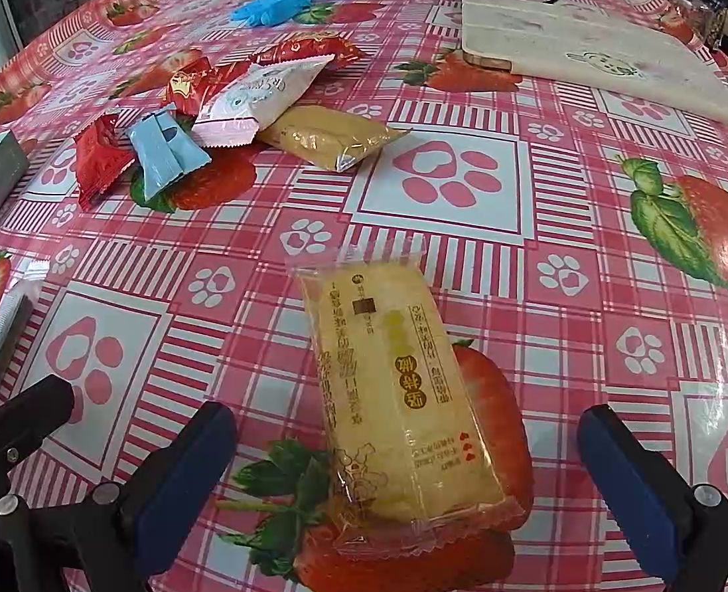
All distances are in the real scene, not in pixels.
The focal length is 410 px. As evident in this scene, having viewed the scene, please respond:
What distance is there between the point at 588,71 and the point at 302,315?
0.238 m

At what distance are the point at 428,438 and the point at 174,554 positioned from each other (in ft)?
0.216

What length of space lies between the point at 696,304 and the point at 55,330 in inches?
10.35

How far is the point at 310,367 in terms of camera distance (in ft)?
0.405

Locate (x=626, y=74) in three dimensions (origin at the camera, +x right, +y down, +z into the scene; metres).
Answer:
(0.176, -0.153, 0.207)

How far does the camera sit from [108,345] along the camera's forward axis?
0.133 metres

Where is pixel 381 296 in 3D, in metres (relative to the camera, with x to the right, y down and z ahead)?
(0.005, 0.000, 0.119)

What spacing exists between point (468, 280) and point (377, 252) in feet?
0.111

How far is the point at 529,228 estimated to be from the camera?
0.484 ft

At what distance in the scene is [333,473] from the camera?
0.341ft

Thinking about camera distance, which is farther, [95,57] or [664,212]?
[95,57]

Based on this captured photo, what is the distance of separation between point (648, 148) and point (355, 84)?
0.175 metres

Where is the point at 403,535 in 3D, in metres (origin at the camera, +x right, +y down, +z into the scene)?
(0.008, 0.056, 0.084)

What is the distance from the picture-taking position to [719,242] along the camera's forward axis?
0.443 feet

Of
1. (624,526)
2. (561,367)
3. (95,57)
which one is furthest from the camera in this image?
(95,57)

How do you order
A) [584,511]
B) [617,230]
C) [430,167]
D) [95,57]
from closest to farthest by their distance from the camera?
[584,511], [617,230], [430,167], [95,57]

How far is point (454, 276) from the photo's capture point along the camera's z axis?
138mm

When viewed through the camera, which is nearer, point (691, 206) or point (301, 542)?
point (301, 542)

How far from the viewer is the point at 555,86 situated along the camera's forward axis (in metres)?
0.216

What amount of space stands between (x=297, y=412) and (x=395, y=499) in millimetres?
41

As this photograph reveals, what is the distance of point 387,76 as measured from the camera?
0.225 metres

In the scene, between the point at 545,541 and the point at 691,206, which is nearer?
the point at 545,541

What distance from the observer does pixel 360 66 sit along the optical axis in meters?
0.237
